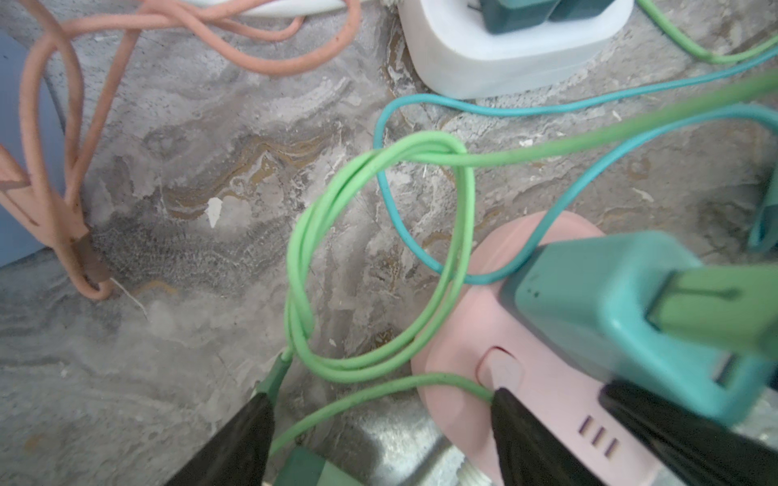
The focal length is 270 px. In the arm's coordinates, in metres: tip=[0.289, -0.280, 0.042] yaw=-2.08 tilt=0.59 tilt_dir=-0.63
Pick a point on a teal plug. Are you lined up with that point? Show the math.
Teal plug: at (582, 294)
Spot straight below the gripper: (375, 380)
Offset right in the picture ~ 0.046 m
Offset up in the picture ~ 0.036 m
Picture right, in the arm's axes = (cos(yaw), sin(yaw)) = (cos(-2.08), sin(-2.08)) = (-0.487, -0.873)
Picture up, in the arm's axes = (-sin(yaw), cos(yaw)) = (0.873, -0.487)
Move = offset right * picture right + offset up * picture up = 0.046 * (-0.487, -0.873) + 0.036 * (0.873, -0.487) = (0.009, -0.058) m
Goal = tip + move = (0.289, -0.280) + (0.009, -0.058) = (0.298, -0.338) m
Length of the move = sqrt(0.009**2 + (-0.058)**2) = 0.059 m
Lined up (within 0.02 m)? 0.059 >= 0.02, so no
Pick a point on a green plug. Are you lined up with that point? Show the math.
Green plug: at (703, 312)
Spot straight below the gripper: (375, 380)
Offset right in the picture ~ 0.056 m
Offset up in the picture ~ 0.033 m
Picture right, in the arm's axes = (cos(yaw), sin(yaw)) = (cos(-2.08), sin(-2.08)) = (-0.487, -0.873)
Picture up, in the arm's axes = (-sin(yaw), cos(yaw)) = (0.873, -0.487)
Move = offset right * picture right + offset up * picture up = 0.056 * (-0.487, -0.873) + 0.033 * (0.873, -0.487) = (0.002, -0.065) m
Goal = tip + move = (0.289, -0.280) + (0.002, -0.065) = (0.291, -0.345) m
Length of the move = sqrt(0.002**2 + (-0.065)**2) = 0.065 m
Lined up (within 0.02 m)? 0.065 >= 0.02, so no
